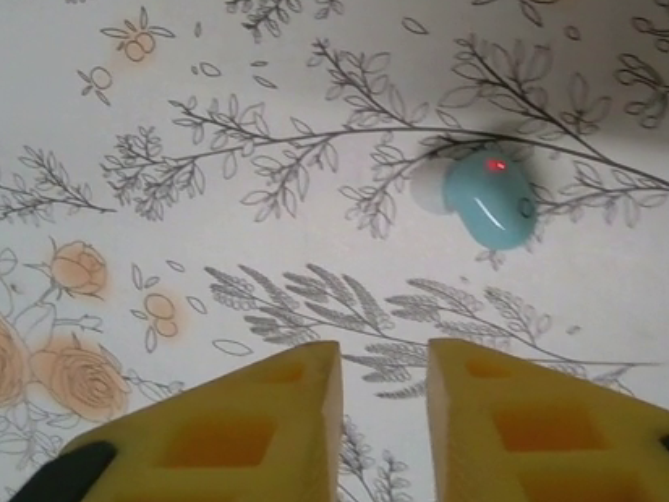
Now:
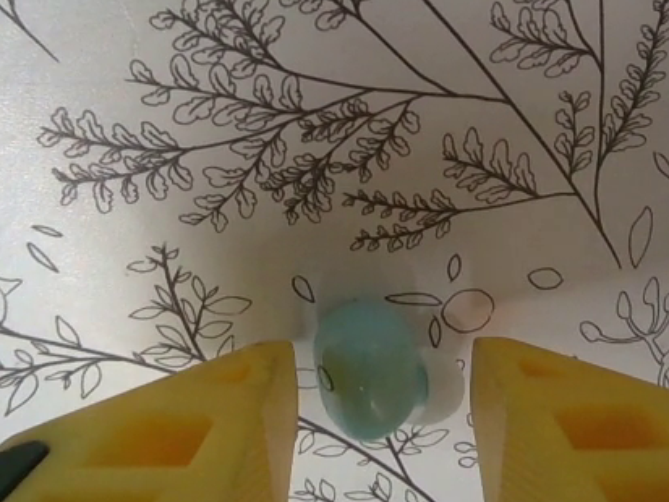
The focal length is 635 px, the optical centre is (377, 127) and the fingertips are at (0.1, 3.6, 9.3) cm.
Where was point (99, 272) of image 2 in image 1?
[296, 77]
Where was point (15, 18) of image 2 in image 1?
out of view
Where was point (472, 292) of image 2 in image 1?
out of view
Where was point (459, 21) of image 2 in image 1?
out of view
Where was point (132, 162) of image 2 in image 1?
out of view
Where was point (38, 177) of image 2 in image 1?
[238, 32]
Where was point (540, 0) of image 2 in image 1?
out of view
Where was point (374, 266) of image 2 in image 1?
out of view
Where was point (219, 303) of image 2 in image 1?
[370, 64]
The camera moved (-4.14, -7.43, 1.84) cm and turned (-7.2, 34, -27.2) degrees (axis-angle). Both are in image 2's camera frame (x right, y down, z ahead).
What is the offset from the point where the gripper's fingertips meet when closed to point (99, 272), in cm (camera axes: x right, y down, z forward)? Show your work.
In image 1: (296, 77)
Lens distortion: small
Without the rotation = (296, 77) rotated by (7.2, -34, 27.2) degrees = (-98, -182)
Disparity in y = -182 - 272 = -454 px
Pixels from centre = -182 - 127 = -309 px
Depth = (focal length × move down - pixels from centre × move ahead) / disparity = (635 × (-7.43) - (-309) × 1.84) / (-454) = (-4718.05 - (-568.56)) / (-454) = -4149.49 / (-454) = 9.1 cm
Right of the camera = (x - centre x) × depth / focal length = (99 - 377) × 9.1 / 635 = -4.0 cm
Down from the camera = (y - centre y) × depth / focal length = (272 - 127) × 9.1 / 635 = 2.1 cm
Offset = (right, down, depth) - fingertips = (-4.0, 2.1, 9.1) - (0.1, 3.6, 9.3) = (-4.1, -1.5, -0.2) cm
Between the fingers? maybe
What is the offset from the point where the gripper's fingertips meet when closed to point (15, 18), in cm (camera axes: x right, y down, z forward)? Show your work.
In image 1: out of view, so can't triangulate
Depth by eye ≈ 7.6 cm
Right of the camera = (x - centre x) × depth / focal length = (15 - 377) × 7.6 / 635 = -4.3 cm
Down from the camera = (y - centre y) × depth / focal length = (18 - 127) × 7.6 / 635 = -1.3 cm
Offset = (right, down, depth) - fingertips = (-4.3, -1.3, 7.6) - (0.1, 3.6, 9.3) = (-4.4, -4.9, -1.7) cm
Between the fingers? no
